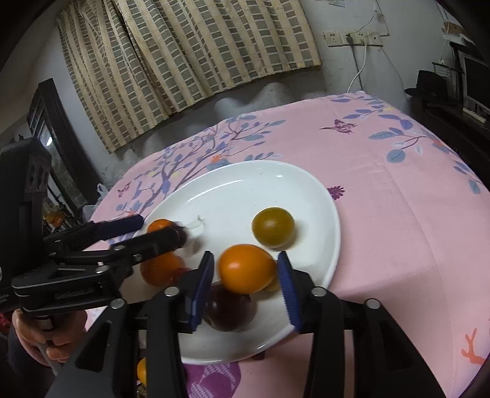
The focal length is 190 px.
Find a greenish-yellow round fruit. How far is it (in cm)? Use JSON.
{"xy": [273, 226], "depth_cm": 15.8}
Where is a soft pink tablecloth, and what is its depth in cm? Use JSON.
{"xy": [397, 214], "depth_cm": 14.0}
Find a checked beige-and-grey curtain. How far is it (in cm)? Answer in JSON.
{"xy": [183, 55], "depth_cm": 62.5}
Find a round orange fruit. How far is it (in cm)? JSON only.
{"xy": [247, 268], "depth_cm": 10.5}
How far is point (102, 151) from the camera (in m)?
1.131
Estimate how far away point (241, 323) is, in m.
0.119
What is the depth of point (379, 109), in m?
0.289
